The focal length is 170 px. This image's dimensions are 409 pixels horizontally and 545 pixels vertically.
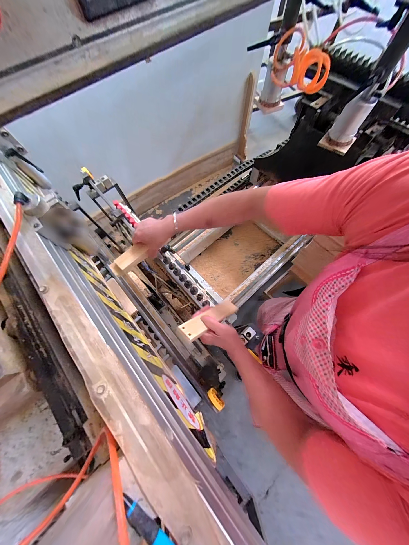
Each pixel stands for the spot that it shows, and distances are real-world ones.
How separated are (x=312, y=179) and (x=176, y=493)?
44.2 centimetres

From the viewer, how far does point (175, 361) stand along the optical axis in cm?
44.9

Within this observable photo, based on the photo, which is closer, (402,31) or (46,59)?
(46,59)

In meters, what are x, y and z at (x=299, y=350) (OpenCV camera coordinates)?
(0.141, 0.116, 0.260)

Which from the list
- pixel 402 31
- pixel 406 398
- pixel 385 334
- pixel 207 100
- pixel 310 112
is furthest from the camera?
pixel 207 100

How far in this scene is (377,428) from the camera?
16.8 cm

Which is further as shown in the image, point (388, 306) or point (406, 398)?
point (388, 306)

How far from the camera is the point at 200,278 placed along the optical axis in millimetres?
1429

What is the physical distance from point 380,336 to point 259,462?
142.0 cm

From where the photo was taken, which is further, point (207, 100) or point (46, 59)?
point (207, 100)

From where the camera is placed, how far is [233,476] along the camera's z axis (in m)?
0.968

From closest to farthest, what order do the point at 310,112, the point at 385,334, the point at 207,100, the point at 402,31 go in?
the point at 385,334, the point at 402,31, the point at 310,112, the point at 207,100

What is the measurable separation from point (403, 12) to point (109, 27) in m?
0.628

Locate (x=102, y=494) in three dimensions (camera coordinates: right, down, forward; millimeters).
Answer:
(-98, 213, 167)

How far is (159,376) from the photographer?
306mm

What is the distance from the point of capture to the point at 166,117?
131.4cm

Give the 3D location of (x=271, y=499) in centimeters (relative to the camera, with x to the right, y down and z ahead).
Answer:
(37.5, 127.4, 97.6)

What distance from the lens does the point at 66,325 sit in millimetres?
236

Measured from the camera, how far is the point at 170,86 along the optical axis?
3.459 ft

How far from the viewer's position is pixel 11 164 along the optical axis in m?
0.452

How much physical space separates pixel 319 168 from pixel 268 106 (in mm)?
730

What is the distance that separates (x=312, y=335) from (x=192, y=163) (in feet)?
5.955

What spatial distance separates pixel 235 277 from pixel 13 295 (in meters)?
1.271
